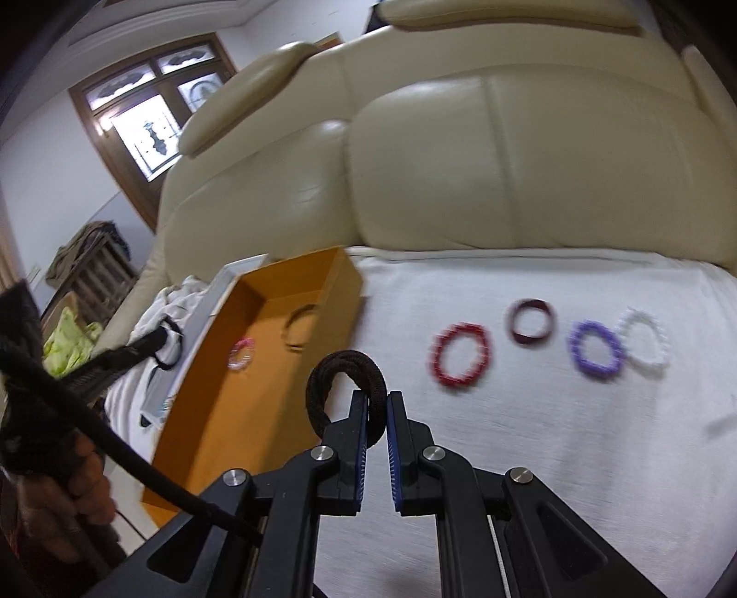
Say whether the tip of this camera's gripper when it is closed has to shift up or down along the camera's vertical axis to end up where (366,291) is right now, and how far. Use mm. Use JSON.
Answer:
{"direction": "up", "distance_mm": 78}

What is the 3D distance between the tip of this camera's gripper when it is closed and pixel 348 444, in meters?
0.04

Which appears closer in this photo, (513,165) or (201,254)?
(513,165)

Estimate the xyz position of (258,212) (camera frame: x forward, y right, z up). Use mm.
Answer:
(485, -222, 216)

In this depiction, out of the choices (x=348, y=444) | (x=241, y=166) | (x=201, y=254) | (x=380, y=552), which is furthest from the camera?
(x=201, y=254)

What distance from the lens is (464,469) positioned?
2.76 inches

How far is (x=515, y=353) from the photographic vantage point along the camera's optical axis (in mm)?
225

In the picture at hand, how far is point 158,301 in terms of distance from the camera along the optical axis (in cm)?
70.6

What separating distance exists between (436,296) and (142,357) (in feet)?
0.97

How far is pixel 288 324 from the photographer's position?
1.175 feet

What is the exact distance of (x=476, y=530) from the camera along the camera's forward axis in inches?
1.90

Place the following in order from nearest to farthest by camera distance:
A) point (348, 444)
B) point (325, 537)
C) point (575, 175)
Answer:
point (348, 444), point (325, 537), point (575, 175)

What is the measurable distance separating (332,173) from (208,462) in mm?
469

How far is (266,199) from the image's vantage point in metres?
0.47

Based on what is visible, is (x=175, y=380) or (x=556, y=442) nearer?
(x=556, y=442)

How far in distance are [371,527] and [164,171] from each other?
339.2cm

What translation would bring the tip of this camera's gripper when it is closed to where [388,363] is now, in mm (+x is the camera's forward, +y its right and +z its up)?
(142, 13, -1)

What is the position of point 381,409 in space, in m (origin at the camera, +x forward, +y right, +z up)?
(0.118, 0.003, -0.036)

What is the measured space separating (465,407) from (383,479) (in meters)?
0.09

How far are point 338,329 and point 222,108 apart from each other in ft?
2.24

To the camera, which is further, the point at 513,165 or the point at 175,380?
the point at 175,380

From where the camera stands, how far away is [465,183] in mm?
300

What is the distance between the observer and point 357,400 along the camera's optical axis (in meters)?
0.11

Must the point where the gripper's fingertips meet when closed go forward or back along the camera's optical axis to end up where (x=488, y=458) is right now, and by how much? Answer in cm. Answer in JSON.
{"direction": "forward", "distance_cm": 4.9}

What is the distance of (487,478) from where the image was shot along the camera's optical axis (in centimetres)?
6.9

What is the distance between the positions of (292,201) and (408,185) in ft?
0.72

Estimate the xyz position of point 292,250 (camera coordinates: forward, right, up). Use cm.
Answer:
(48.2, -14.5, 13.2)
